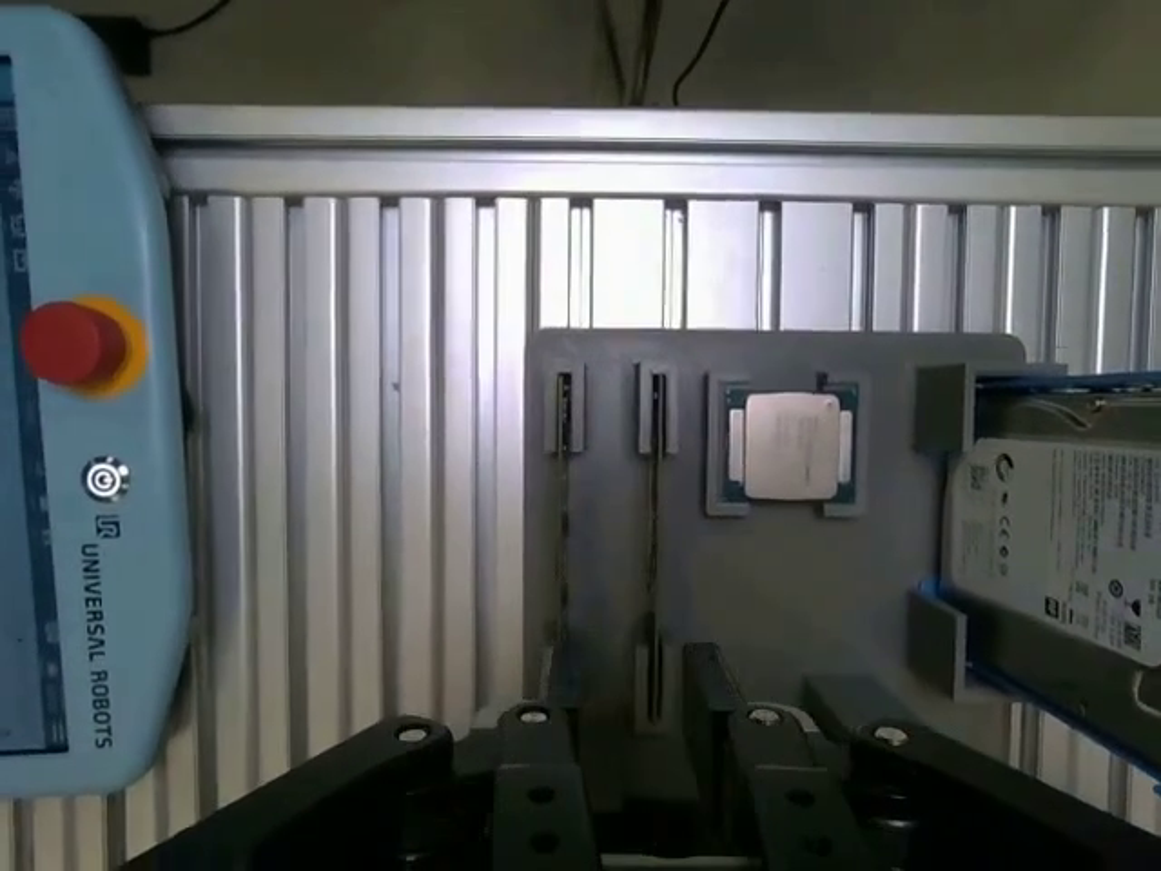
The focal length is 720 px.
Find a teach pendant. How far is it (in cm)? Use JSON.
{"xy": [89, 400], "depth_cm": 26.3}
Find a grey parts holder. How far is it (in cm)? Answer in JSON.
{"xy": [780, 597], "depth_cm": 29.8}
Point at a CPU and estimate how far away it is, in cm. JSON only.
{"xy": [791, 445], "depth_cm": 28.1}
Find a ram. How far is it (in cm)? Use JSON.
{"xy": [650, 545], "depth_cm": 29.6}
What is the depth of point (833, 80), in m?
1.13
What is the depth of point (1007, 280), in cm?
30.2
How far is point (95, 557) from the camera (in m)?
0.27
